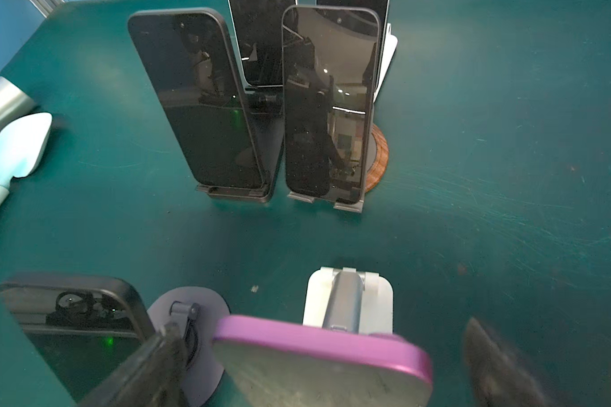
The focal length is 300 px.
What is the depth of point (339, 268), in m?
0.254
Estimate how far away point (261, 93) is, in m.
0.328
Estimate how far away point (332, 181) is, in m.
0.261
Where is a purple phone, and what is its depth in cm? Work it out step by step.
Position in the image: (340, 388)
Edge pixels: (231, 376), (427, 401)
Size in pixels = √((427 − 231)² + (401 − 376)²) = 198 px
Physical size ≈ 6.9 cm
Depth = focal length × physical size ÷ size in pixels = 300 × 6.9 ÷ 198 = 10.5 cm
